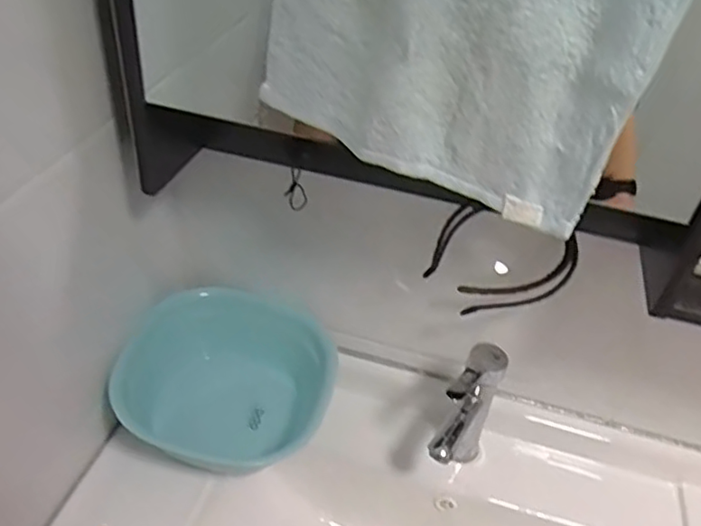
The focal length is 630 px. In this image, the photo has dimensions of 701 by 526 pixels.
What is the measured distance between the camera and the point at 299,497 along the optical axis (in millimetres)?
745

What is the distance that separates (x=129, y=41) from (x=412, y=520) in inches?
23.96

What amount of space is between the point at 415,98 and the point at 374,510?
52.0cm

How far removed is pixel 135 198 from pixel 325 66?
0.309 m

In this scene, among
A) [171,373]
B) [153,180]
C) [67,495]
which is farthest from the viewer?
[171,373]

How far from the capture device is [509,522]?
746 mm

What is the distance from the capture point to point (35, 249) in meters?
0.547

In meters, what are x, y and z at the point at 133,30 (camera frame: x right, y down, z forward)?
(-0.180, -0.192, 0.518)

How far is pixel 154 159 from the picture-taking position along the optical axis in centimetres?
57.2

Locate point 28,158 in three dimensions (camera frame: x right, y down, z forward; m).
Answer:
(-0.243, -0.079, 0.473)

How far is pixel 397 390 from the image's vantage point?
0.788m

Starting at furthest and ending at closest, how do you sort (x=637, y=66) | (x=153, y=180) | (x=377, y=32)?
(x=153, y=180) > (x=377, y=32) > (x=637, y=66)

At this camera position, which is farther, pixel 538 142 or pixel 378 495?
pixel 378 495

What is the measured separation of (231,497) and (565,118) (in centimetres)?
54.7

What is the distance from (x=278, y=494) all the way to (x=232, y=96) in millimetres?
535

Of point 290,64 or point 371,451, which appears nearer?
point 290,64

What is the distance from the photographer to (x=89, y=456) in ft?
2.240

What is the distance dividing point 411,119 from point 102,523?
20.22 inches

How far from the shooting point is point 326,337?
800 mm

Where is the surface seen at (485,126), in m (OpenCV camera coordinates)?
(0.099, -0.100, 0.459)

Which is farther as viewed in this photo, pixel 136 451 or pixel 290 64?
pixel 136 451

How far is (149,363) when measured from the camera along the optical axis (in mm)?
729

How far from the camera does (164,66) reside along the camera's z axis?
0.665 meters
